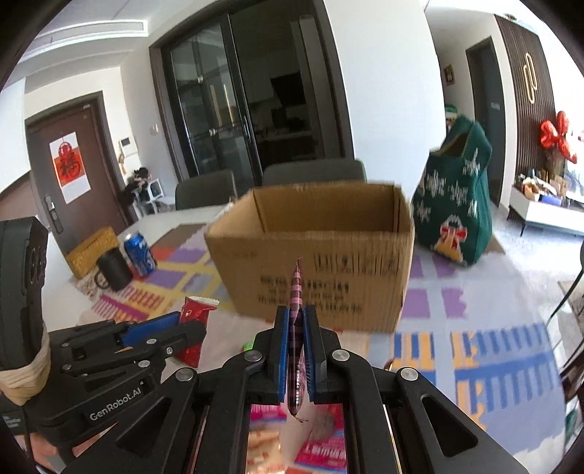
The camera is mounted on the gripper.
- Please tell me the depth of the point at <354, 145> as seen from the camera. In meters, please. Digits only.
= 1.239
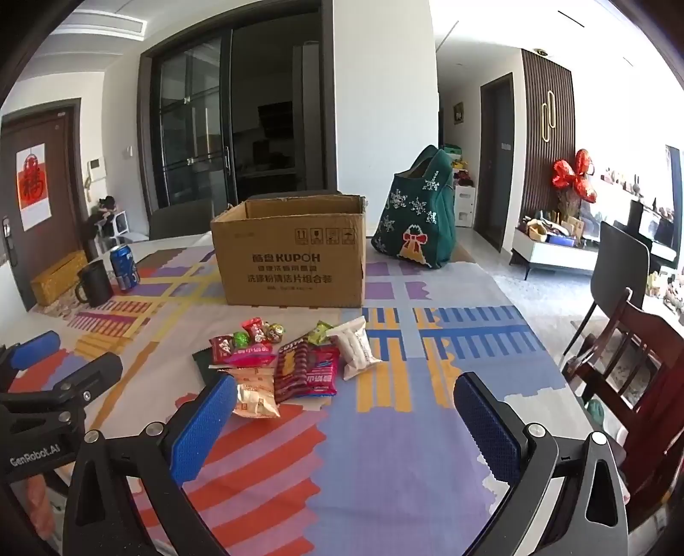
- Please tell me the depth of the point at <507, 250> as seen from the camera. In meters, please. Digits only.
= 2.455
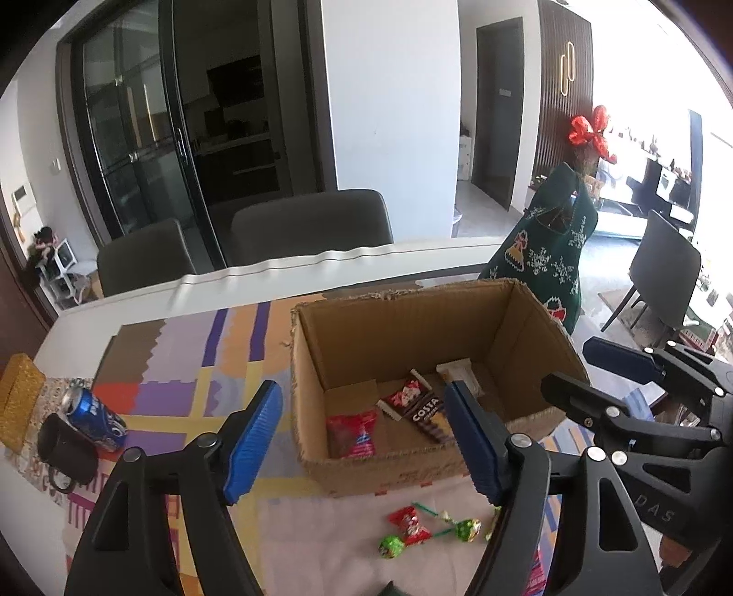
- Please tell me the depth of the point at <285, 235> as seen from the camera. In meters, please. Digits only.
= 0.611
